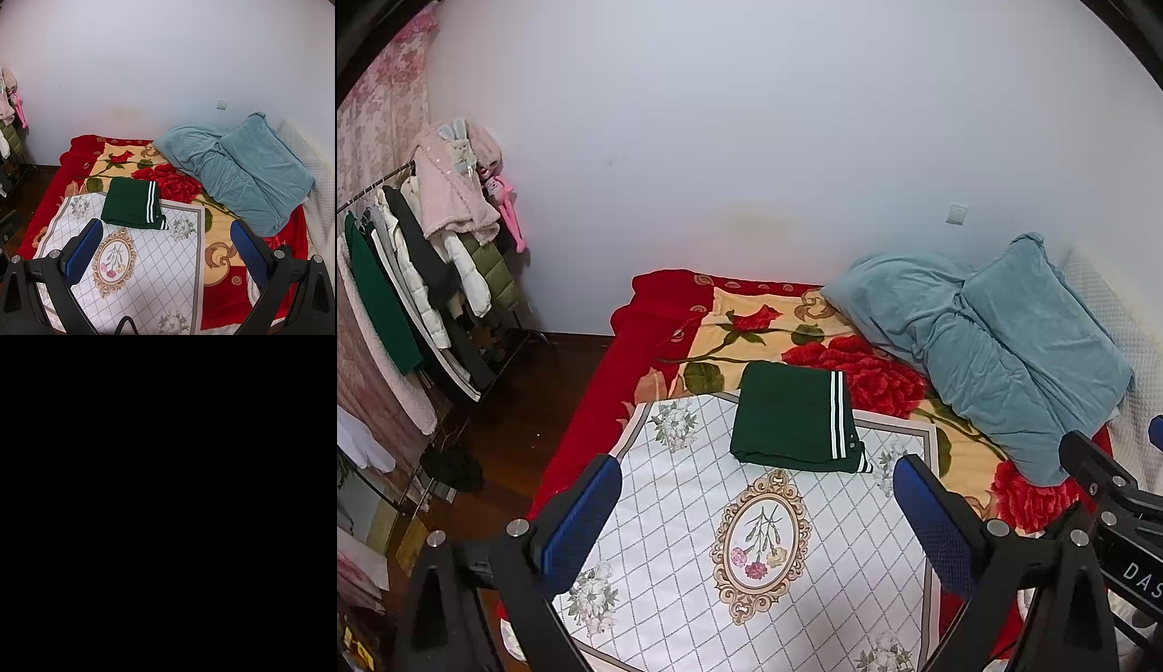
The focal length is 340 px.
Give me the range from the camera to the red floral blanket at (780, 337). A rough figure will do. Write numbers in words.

One hundred twelve centimetres.

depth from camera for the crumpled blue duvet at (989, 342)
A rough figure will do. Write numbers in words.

Seventy-nine centimetres.

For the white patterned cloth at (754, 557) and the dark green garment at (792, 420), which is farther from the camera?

The dark green garment.

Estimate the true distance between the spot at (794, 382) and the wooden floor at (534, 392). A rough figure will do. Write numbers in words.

One hundred forty-two centimetres.

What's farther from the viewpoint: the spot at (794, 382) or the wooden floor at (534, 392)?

The wooden floor at (534, 392).

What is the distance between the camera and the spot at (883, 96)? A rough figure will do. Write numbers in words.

Eighty-four centimetres.

